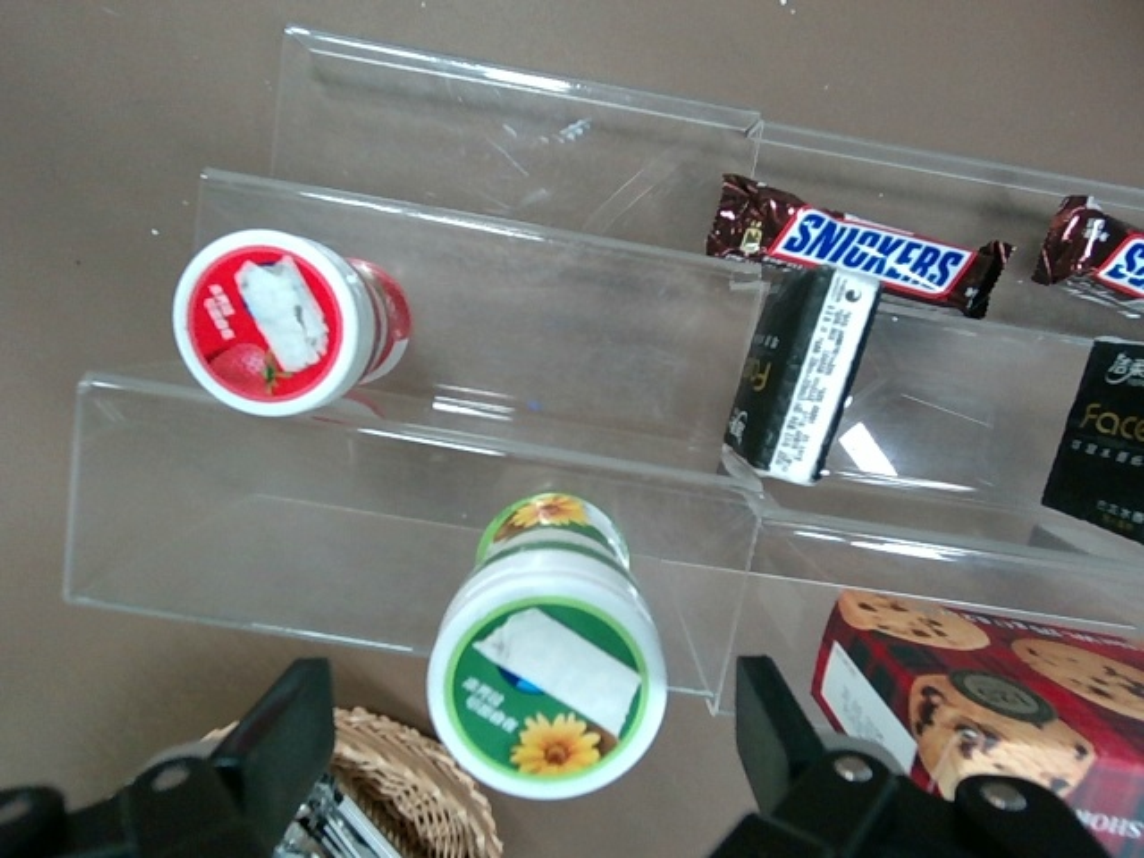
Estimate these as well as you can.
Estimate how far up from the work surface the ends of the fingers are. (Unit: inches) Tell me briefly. The drop is 9.1 inches.
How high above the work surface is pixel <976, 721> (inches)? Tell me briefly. It's 8.9 inches up.
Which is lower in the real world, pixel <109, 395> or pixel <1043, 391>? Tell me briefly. Pixel <1043, 391> is lower.
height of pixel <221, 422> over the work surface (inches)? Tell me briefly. Its height is 5.7 inches.
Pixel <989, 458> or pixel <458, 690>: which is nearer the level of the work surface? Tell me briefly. Pixel <989, 458> is lower.
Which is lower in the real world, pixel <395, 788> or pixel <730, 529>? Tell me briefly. Pixel <395, 788> is lower.
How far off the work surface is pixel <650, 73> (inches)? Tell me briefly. It's 0.0 inches up.
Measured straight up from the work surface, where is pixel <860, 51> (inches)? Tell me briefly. It's 0.0 inches up.
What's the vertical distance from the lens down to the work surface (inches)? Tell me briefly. The camera is at 14.8 inches.
